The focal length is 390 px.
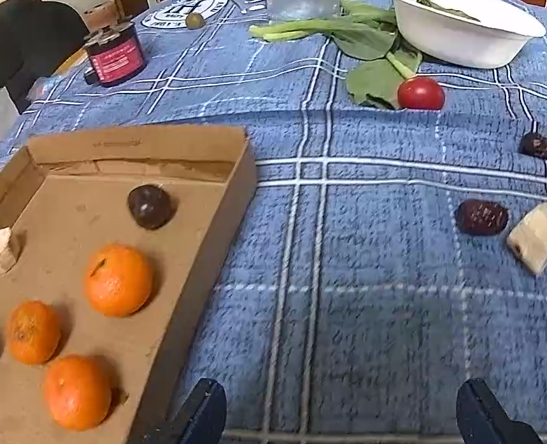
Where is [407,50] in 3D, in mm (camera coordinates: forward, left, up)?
(318, -114, 160)

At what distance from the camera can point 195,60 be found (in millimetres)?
362

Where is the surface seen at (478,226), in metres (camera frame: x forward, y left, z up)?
(0.177, -0.102, 0.000)

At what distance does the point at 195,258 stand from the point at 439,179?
145mm

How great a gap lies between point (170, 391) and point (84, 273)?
0.100 m

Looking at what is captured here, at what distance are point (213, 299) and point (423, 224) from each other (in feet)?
0.372

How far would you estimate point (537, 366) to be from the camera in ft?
0.440

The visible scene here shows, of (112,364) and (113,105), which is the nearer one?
(112,364)

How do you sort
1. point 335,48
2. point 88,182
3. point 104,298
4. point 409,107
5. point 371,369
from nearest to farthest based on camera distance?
point 371,369, point 104,298, point 409,107, point 88,182, point 335,48

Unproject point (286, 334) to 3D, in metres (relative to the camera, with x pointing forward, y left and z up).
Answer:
(0.168, -0.005, -0.050)

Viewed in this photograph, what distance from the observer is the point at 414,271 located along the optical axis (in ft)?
0.579

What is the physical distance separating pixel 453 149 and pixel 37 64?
48.26 inches

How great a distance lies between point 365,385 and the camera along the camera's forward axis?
145 mm

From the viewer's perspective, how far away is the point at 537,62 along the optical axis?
0.301 metres

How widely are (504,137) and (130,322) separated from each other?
251 millimetres

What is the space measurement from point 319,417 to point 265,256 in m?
0.085

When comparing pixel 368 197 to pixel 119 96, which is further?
pixel 119 96

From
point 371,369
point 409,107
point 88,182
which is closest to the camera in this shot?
point 371,369

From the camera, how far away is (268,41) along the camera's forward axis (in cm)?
37.4

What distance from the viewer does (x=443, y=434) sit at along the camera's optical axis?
4.96 inches

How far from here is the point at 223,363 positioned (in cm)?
16.4

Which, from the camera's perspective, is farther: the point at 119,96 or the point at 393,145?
the point at 119,96

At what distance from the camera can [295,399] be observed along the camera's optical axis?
0.487 ft
